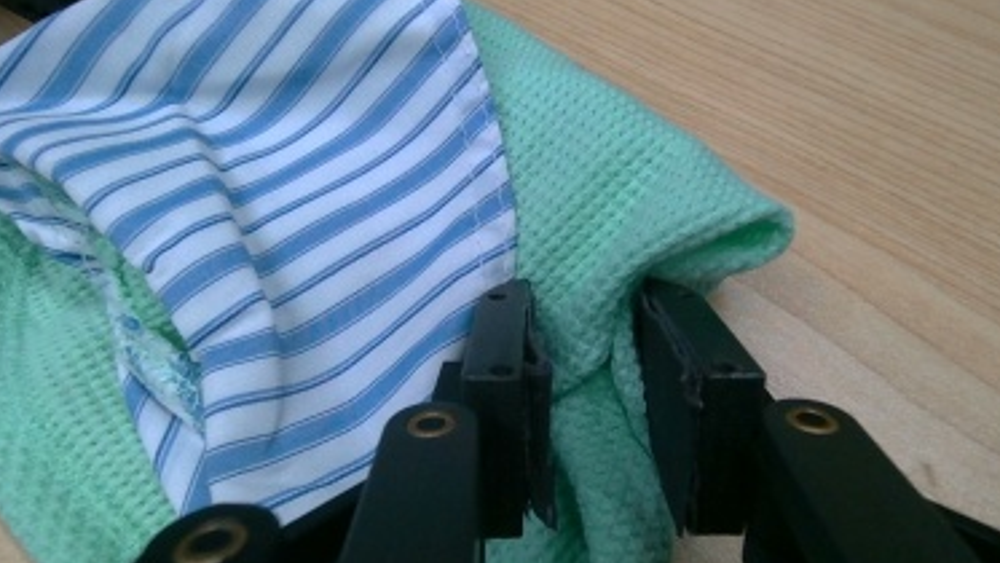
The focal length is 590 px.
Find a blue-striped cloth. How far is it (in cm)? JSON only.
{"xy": [234, 121], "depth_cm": 12.7}
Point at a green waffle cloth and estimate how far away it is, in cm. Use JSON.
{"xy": [636, 210], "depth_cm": 9.4}
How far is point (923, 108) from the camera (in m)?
0.141
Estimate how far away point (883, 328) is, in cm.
11.5
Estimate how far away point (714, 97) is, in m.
0.147
